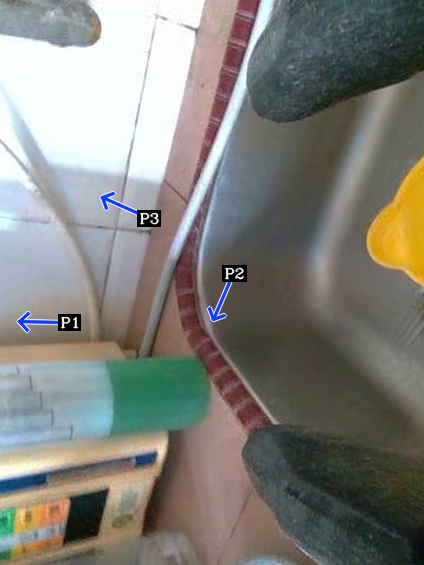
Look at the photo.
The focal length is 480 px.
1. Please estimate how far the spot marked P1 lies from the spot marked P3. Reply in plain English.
About 0.155 m.
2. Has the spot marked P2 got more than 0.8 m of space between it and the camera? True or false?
False
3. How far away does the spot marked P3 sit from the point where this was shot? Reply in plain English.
Approximately 0.472 m.
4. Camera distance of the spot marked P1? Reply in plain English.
About 0.497 m.
